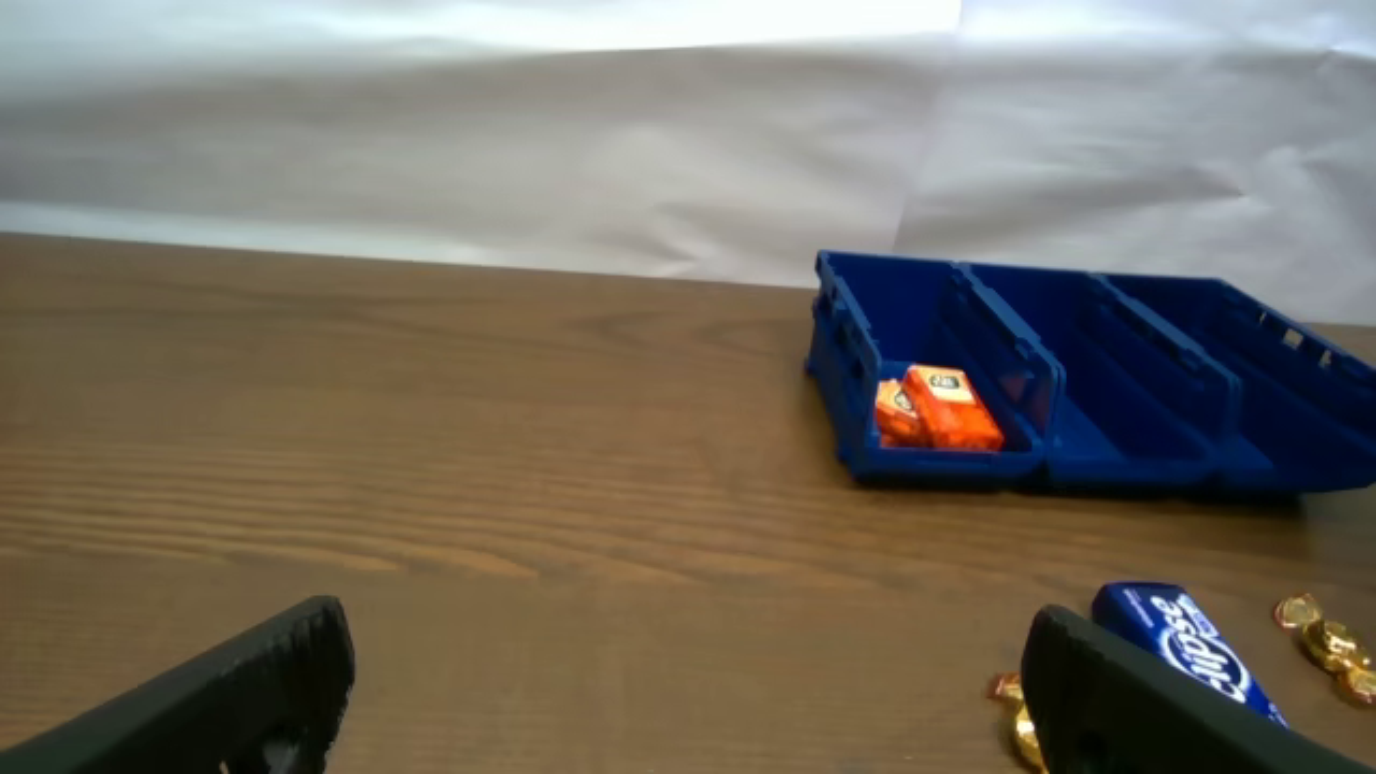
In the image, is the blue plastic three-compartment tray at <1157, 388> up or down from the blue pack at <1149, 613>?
up
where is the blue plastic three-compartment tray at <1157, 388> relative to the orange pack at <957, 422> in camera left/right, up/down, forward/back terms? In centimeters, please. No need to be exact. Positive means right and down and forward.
(13, -2, 3)
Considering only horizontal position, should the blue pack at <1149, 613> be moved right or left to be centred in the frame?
left
